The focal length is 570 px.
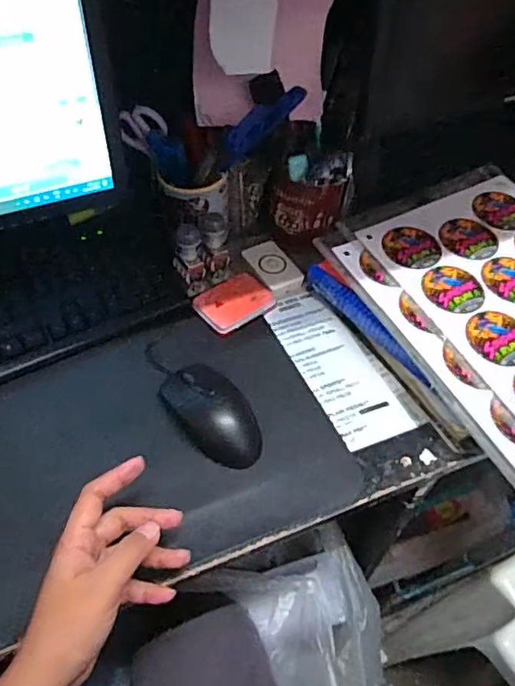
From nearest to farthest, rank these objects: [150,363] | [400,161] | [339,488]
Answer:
[339,488], [150,363], [400,161]

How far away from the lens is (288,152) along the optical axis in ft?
2.011

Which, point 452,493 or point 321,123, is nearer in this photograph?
point 321,123

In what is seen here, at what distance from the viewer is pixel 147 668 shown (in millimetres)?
610

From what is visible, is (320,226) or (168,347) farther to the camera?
(320,226)

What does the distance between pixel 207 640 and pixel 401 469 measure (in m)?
0.286

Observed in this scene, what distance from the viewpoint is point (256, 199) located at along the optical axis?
2.184 feet

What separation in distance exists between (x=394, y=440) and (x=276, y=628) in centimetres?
29.4

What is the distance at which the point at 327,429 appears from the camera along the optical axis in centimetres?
53.7

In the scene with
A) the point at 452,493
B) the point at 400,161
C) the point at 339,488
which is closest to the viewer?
the point at 339,488

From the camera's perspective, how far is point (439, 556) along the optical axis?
89.7cm

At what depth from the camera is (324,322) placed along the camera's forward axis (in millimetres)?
619

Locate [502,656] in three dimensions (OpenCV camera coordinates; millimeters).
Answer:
(278, 361, 690)

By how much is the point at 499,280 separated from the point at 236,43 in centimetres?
34.2

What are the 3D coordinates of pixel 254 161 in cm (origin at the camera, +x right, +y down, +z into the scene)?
(-0.6, -20.1, 62.4)

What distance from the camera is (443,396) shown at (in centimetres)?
51.5

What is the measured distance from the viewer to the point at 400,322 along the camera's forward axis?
21.58 inches

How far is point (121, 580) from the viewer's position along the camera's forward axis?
36.4 cm

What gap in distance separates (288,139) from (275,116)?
0.071m

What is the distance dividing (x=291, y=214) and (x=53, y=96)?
0.933 ft

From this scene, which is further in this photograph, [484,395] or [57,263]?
[57,263]

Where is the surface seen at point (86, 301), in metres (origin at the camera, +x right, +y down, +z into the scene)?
(-0.182, -0.045, 0.582)

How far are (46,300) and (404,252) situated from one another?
37.6cm
